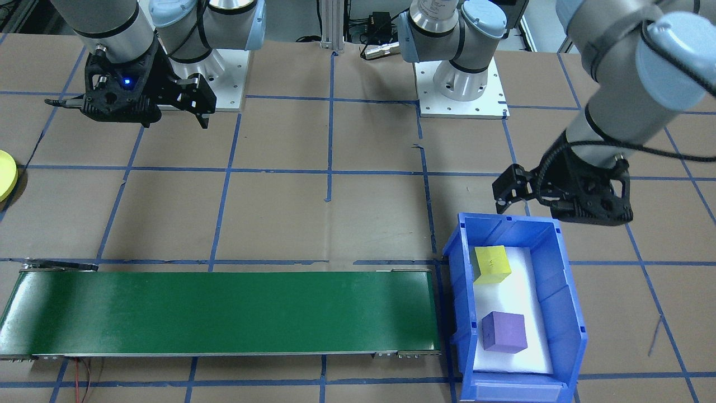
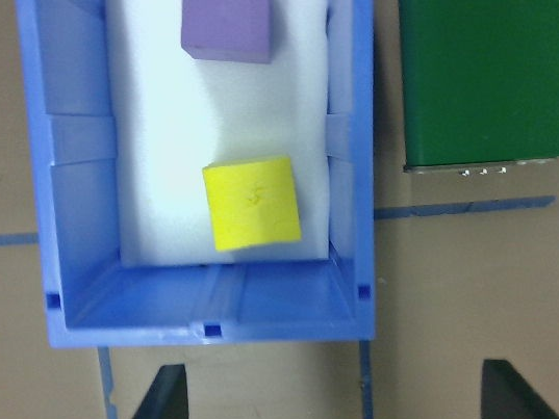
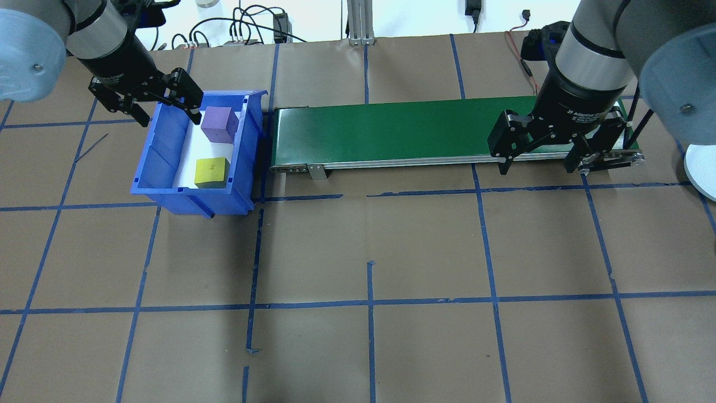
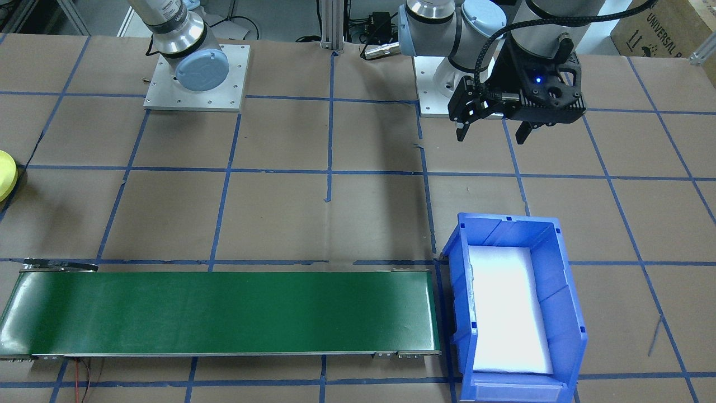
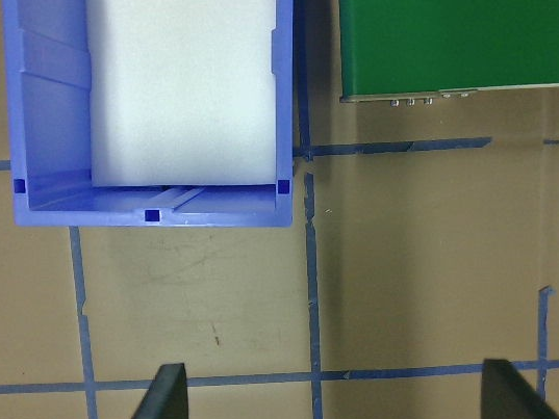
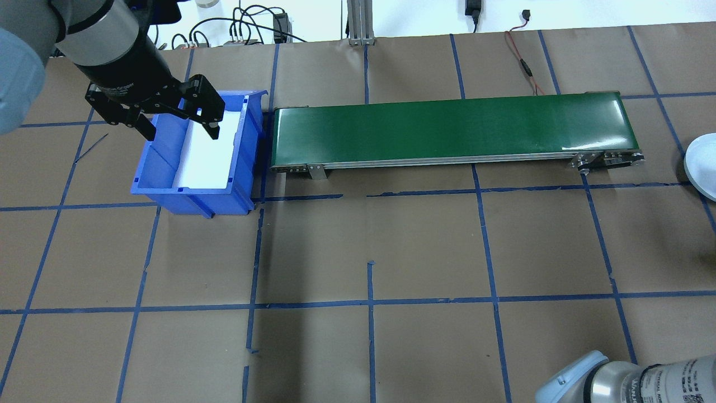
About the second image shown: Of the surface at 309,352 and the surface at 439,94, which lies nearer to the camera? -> the surface at 439,94
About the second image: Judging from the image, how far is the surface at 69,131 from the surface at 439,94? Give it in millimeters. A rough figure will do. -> about 257 mm
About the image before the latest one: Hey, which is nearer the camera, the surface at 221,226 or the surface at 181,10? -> the surface at 221,226
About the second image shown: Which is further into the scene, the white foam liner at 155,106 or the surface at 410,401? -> the surface at 410,401
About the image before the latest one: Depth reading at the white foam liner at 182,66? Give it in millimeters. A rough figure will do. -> about 444 mm
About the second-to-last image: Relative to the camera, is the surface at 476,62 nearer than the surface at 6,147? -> yes
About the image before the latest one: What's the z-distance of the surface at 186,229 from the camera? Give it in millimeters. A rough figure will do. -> about 499 mm
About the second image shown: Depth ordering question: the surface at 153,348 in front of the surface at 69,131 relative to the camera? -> no
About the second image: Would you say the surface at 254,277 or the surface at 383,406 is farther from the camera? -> the surface at 383,406
